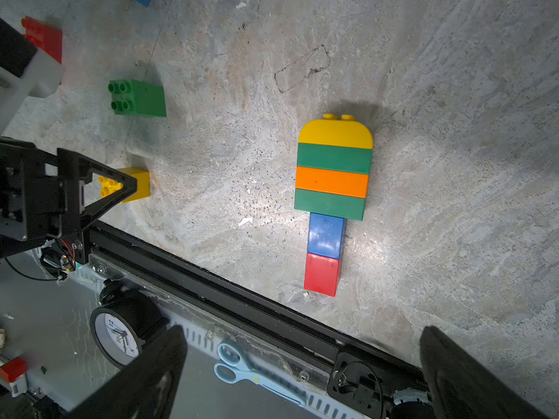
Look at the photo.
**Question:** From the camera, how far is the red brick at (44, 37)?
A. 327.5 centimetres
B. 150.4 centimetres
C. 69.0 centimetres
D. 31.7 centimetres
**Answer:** D.

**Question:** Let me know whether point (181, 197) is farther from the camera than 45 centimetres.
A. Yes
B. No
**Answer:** B.

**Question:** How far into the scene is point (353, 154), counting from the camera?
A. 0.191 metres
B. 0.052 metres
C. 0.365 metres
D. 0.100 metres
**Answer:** A.

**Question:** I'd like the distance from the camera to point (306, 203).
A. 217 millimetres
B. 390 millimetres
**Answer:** A.

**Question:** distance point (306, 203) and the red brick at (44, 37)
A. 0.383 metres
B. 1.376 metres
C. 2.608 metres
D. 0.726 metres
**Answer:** A.

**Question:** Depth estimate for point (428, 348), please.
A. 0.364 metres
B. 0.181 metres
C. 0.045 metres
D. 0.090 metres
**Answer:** D.

